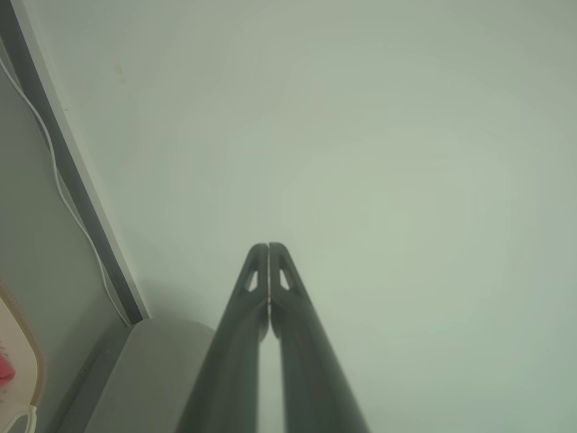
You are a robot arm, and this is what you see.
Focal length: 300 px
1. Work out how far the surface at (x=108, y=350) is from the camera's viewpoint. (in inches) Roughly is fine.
27
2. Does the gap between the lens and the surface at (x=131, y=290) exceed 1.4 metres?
No.
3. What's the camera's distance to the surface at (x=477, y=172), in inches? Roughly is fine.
26
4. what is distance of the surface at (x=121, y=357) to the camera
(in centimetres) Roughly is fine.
64
